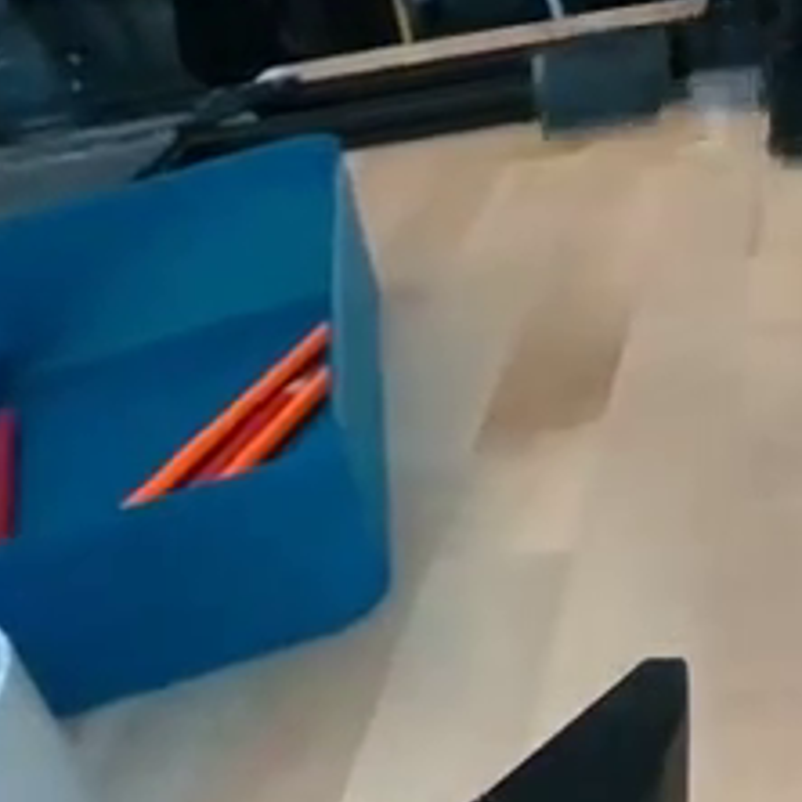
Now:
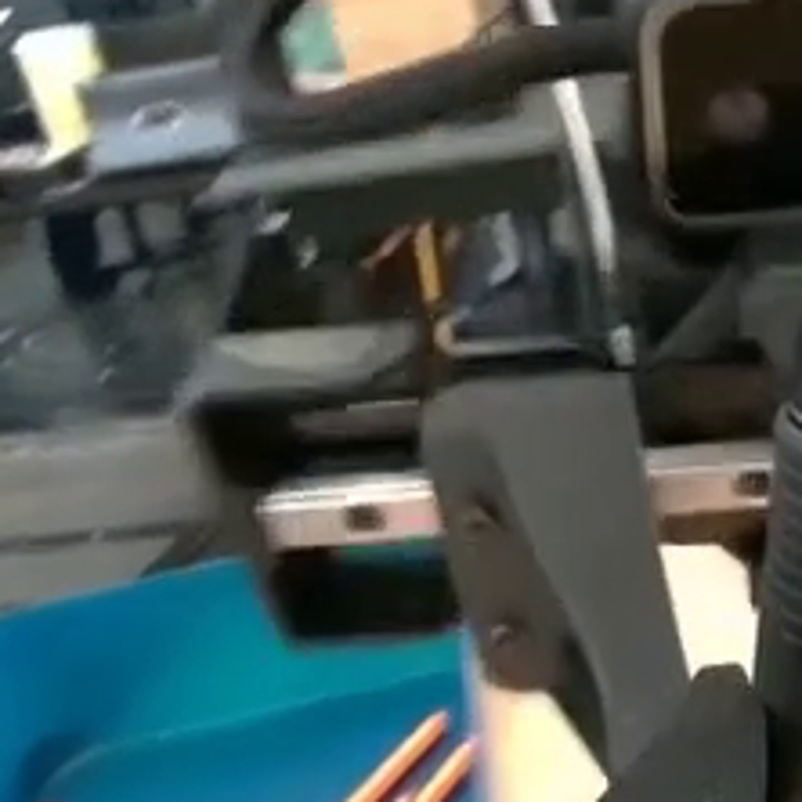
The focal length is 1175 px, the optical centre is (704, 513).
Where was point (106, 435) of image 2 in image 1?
[74, 145]
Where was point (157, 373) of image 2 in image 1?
[119, 78]
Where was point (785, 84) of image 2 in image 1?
moved
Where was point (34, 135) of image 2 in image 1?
out of view
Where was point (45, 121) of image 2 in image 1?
out of view
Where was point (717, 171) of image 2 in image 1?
moved
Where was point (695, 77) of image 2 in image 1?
moved
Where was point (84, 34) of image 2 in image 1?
out of view
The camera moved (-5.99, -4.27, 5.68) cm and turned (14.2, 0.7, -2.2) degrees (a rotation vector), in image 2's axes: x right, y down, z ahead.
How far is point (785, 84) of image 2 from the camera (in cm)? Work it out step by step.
In image 1: it moved, so can't triangulate
Depth ~ 16.0 cm
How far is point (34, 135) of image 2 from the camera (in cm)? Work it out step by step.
In image 1: out of view, so can't triangulate
Depth ~ 190.2 cm
